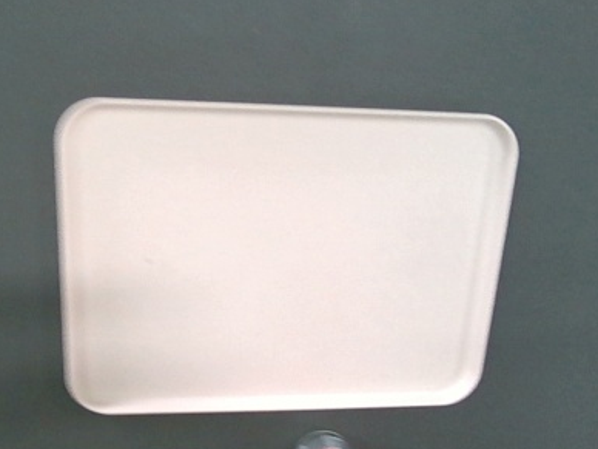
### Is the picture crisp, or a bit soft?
A bit soft and grainy

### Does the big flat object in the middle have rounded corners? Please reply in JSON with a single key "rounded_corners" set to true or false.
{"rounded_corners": true}

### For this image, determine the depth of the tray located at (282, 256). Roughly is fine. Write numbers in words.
Twenty inches.

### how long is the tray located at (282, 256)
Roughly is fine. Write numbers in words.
Fifteen inches.

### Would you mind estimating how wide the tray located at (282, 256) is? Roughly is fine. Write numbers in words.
Eleven inches.

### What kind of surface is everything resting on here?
A plain, dark grey-green surface

